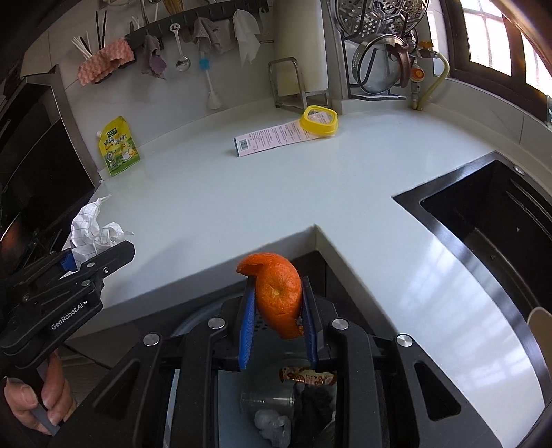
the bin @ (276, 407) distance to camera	309 millimeters
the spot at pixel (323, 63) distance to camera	336 millimeters
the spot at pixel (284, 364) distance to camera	385 millimeters
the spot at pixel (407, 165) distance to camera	254 millimeters
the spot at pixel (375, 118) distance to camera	428 millimeters
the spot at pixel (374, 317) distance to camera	144 millimeters
